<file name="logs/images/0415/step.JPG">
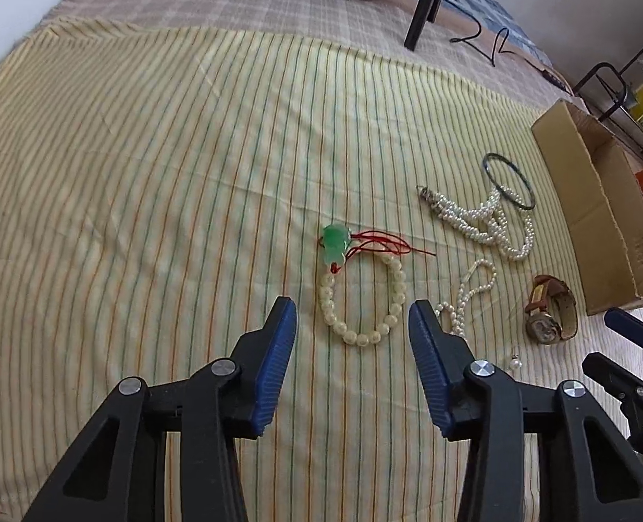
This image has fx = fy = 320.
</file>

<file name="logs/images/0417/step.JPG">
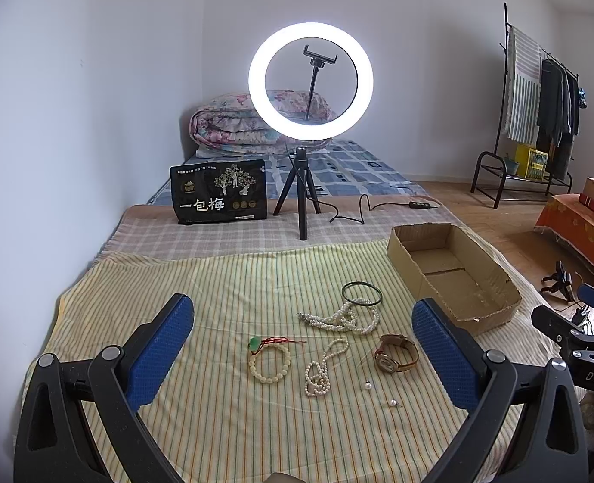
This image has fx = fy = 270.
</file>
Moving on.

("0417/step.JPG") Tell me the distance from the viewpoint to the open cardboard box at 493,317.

About 29.9 cm.

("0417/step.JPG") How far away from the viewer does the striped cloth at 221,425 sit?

Estimated at 24.4 cm.

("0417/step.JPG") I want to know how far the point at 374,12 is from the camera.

About 126.5 cm.

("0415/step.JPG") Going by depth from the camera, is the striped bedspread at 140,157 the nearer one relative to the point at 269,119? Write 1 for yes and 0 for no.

1

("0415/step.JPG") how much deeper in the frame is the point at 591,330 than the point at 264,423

That's about 16.2 cm.

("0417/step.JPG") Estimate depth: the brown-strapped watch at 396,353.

The camera is 33.3 cm from the brown-strapped watch at 396,353.

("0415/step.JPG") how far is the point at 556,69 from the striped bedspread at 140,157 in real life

Roughly 240.3 cm in a straight line.

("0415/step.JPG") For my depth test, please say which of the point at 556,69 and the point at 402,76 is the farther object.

The point at 556,69 is the more distant one.

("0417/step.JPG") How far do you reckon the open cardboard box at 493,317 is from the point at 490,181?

Just about 234.7 cm.

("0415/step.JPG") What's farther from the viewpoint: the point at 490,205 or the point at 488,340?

The point at 490,205 sits farther back.

